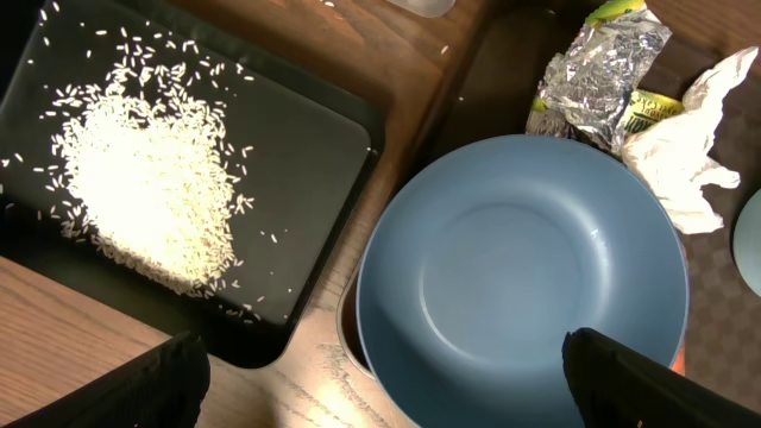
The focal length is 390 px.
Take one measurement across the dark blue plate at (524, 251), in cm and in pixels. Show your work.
Real size ≈ 19.7 cm
Edges: (359, 281), (686, 281)
Size in the image = 686 − 359 = 327 px
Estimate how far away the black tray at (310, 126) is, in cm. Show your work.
Real size ≈ 19.9 cm
Edges: (93, 296), (218, 30)
Size in the image = √((218 − 93)² + (296 − 30)²) = 294 px
Depth = focal length × real size ÷ size in the image = 390 × 19.9 ÷ 294 = 26.4 cm
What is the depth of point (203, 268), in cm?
27.8
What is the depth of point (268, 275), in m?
0.28
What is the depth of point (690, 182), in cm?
24.1
